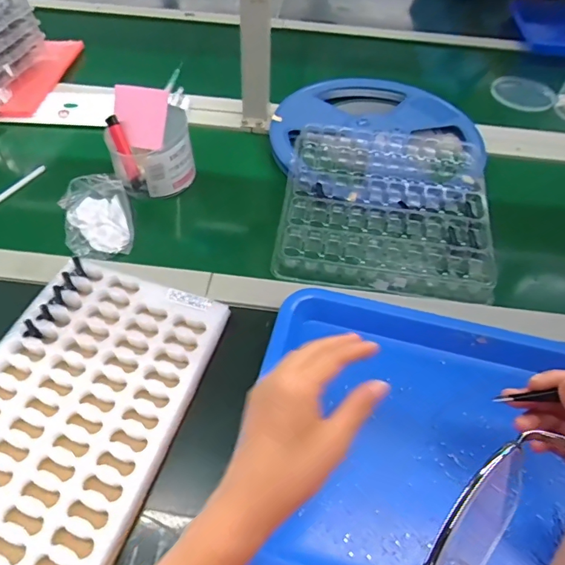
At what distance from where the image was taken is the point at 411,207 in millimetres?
574

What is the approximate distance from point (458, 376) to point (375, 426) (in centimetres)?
10.6

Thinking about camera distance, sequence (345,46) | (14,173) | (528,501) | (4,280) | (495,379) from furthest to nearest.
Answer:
(345,46)
(14,173)
(4,280)
(495,379)
(528,501)

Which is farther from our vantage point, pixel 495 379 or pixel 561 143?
pixel 561 143

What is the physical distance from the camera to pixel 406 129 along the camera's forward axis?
69.6cm

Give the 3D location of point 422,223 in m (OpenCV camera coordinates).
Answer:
(0.173, -0.073, 0.561)

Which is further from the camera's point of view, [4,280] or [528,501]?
[4,280]

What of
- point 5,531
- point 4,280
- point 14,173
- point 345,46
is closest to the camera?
point 5,531

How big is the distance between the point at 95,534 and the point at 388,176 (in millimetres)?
510

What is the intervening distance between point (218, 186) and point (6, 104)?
0.35m

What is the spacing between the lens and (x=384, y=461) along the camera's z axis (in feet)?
1.31

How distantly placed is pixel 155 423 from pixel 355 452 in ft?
0.59

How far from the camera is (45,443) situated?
0.39 meters

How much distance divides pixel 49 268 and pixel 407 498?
17.57 inches

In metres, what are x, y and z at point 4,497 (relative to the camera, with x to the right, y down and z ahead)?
(-0.219, 0.169, 0.357)

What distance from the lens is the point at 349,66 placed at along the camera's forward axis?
1117 millimetres

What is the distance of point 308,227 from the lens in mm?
554

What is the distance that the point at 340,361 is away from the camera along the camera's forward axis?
1.027 ft

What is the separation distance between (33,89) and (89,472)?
2.083 ft

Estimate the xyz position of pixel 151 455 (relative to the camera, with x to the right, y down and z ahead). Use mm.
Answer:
(-110, 146, 381)

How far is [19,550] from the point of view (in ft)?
1.10

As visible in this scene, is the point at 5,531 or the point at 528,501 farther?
the point at 528,501

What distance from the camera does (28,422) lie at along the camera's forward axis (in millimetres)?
395
